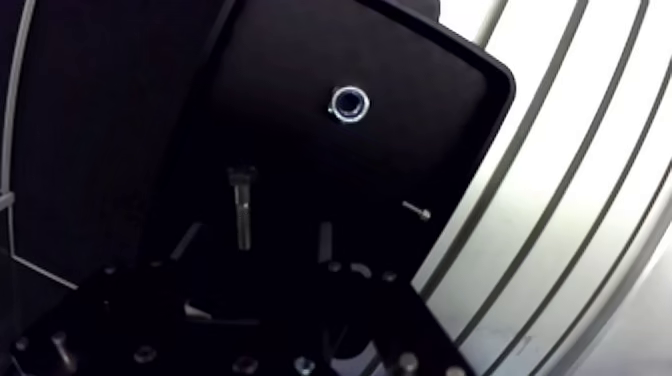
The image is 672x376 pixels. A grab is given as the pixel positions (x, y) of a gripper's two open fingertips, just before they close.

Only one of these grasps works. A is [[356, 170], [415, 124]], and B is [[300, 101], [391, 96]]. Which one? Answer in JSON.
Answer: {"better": "B", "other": "misses"}

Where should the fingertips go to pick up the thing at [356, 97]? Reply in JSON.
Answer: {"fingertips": [[317, 126], [377, 77]]}

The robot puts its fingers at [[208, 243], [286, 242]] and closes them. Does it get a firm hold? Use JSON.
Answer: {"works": true}

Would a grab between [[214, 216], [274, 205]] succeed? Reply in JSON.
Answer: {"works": true}

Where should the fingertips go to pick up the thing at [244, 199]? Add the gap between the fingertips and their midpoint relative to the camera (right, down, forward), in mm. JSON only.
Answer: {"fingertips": [[217, 207], [270, 204]], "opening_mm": 30, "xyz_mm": [-48, 4, 205]}

